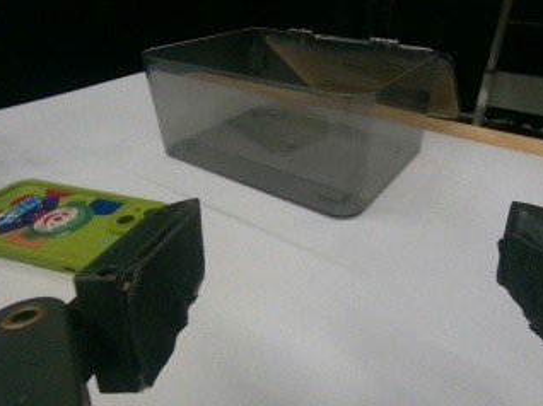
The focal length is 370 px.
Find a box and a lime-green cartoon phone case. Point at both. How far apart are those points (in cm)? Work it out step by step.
Box: pixel (275, 98), depth ≈ 26.2 cm
Lime-green cartoon phone case: pixel (46, 224), depth ≈ 26.2 cm
Difference in the image plane ≈ 18.6 cm
Depth difference = 26.2 - 26.2 = 0.0 cm
Distance = √(difference in the image plane² + depth difference²) = √(18.6² + 0.0²) = 18.6 cm
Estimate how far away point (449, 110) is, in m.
0.457
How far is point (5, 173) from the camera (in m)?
0.347
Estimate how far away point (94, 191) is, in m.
0.294
